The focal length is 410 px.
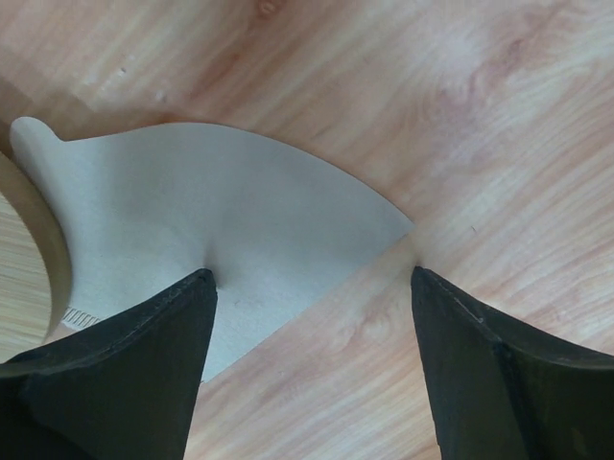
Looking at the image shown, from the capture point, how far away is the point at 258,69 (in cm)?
11.9

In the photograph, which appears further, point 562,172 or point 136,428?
point 562,172

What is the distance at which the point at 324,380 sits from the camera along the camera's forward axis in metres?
0.174

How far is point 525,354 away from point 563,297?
0.103 metres

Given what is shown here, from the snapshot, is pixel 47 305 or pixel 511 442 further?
pixel 47 305

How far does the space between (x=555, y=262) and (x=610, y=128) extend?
0.048m

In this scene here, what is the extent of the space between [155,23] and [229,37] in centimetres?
2.1

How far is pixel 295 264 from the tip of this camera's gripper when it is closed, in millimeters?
5

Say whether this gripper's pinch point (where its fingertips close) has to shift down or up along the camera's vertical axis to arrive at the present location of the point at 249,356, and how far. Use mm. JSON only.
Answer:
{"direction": "down", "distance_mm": 35}

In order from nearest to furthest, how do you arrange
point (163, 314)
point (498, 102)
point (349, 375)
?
point (163, 314) < point (498, 102) < point (349, 375)

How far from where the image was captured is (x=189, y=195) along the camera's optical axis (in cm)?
13.7

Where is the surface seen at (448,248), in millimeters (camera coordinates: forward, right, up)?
(145, 50, -7)

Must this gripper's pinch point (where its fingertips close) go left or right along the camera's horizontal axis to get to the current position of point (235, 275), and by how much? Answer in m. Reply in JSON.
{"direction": "left", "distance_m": 0.023}

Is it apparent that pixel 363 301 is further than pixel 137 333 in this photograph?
Yes

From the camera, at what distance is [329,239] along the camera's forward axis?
0.144 meters

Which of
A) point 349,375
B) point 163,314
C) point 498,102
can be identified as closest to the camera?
point 163,314

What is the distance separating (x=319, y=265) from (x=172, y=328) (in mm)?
59

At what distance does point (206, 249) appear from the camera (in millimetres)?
146

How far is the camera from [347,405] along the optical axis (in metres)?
0.180

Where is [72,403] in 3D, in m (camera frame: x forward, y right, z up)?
(0.064, -0.036, -0.027)

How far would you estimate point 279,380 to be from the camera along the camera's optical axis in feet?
0.572

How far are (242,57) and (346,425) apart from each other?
0.520 ft

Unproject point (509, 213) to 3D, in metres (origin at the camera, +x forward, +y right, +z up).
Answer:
(0.138, 0.069, 0.006)

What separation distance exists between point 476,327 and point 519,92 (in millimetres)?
75

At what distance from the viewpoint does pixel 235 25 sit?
0.375ft

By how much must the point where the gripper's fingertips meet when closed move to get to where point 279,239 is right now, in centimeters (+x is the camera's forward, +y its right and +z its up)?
(-0.5, -0.6, 1.4)

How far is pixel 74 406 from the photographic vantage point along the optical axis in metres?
0.064
